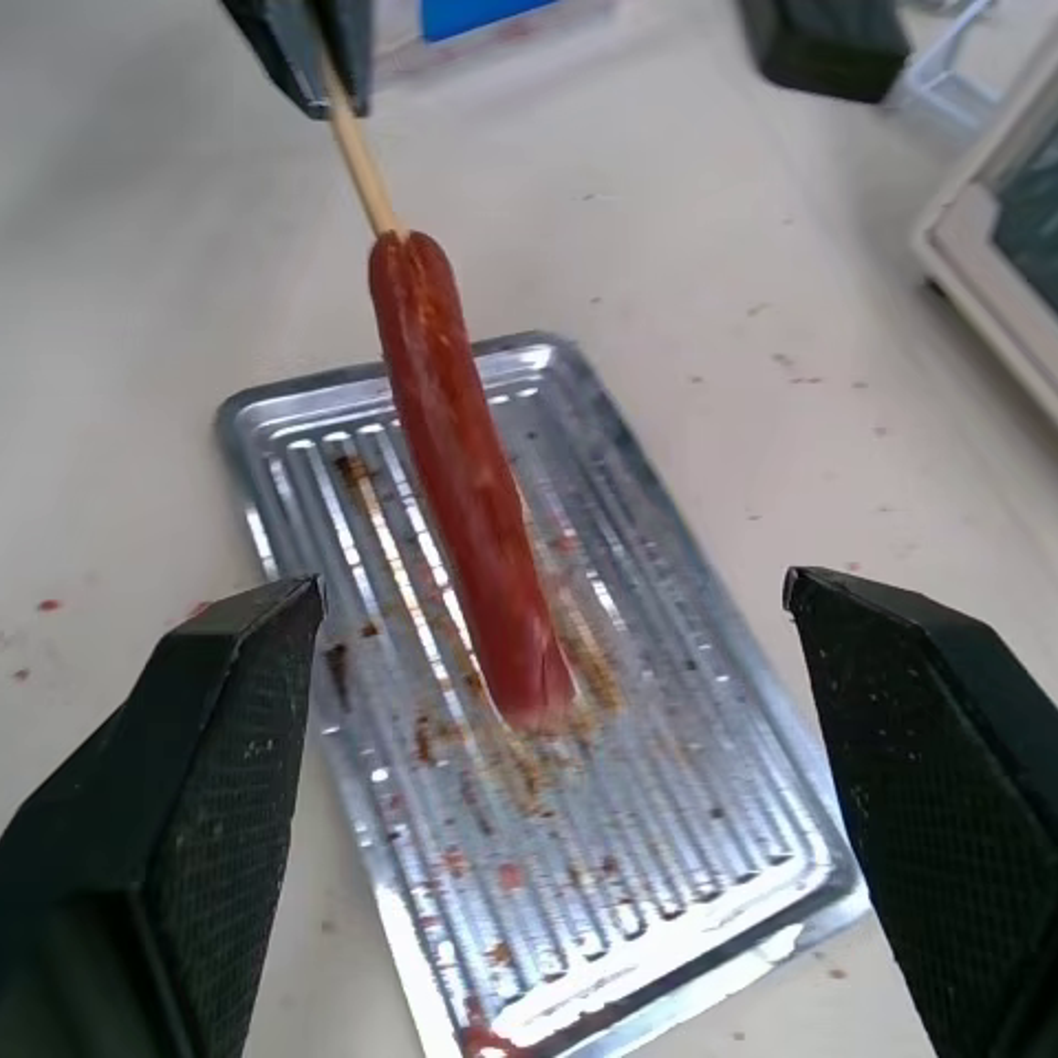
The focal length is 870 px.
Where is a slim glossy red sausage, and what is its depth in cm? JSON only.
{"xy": [461, 497], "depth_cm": 18.0}
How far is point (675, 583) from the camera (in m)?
0.296
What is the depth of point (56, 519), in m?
0.268
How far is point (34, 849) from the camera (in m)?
0.058
